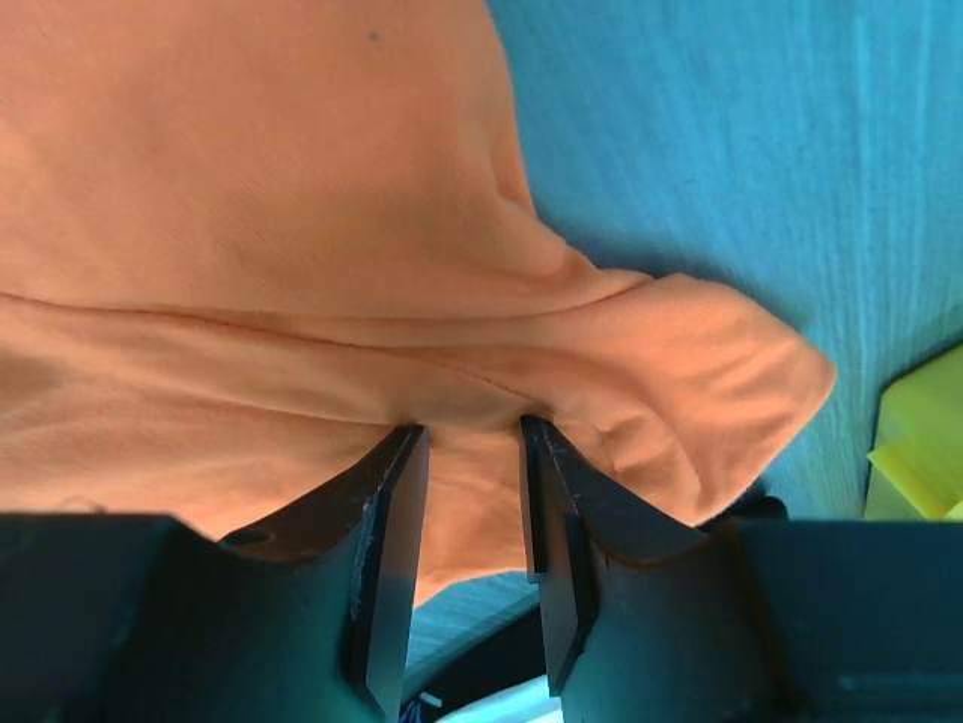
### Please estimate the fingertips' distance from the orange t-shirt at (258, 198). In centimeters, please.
7.7 cm.

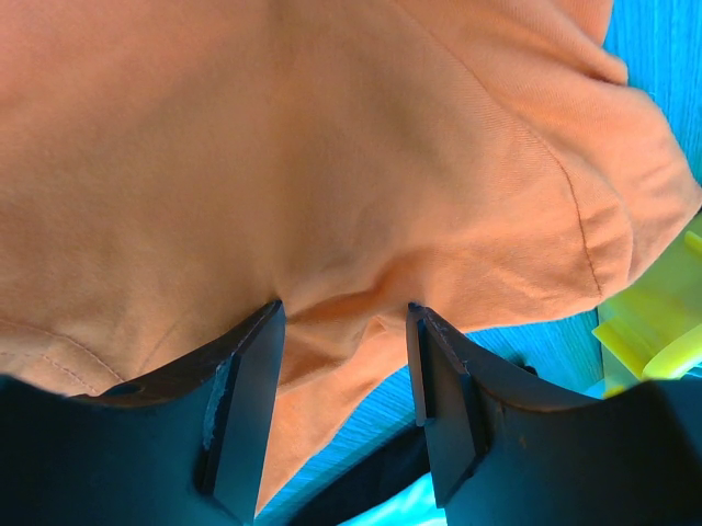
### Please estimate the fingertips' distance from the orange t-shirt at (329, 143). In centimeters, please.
6.0 cm.

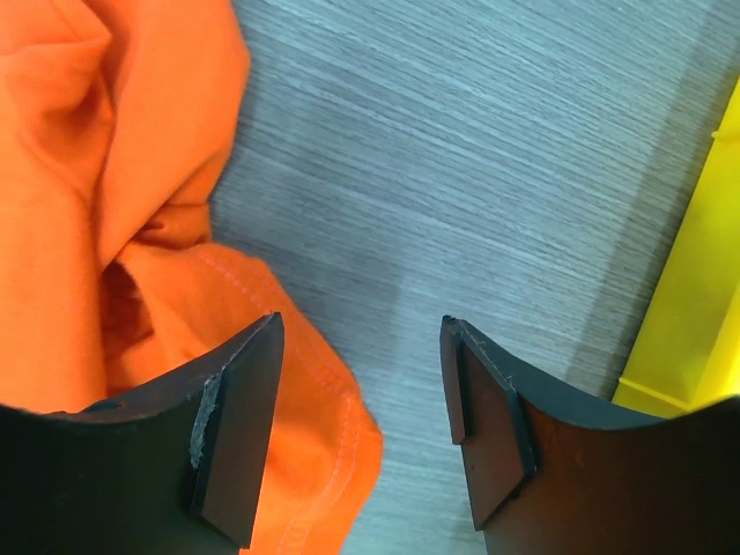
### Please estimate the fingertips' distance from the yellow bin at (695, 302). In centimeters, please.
15.3 cm.

